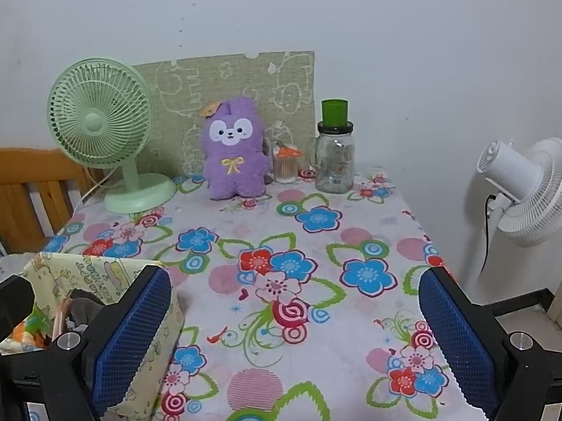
### If I put my fingers on the right side of the green desk fan at pixel (99, 109), from the camera's view, are they between the green desk fan at pixel (99, 109) and the green lid?
yes

### In Hebrew reading order, which of the green desk fan at pixel (99, 109) or the white fan at pixel (538, 184) would be read last?
the green desk fan

### If the camera pans right, does the white fan at pixel (538, 184) leave the frame earlier or later than whatever is at the centre right now?
later

### For a person standing opposite the camera and facing it, which side of the green lid is the purple plush toy on from their point of view, left or right?
right

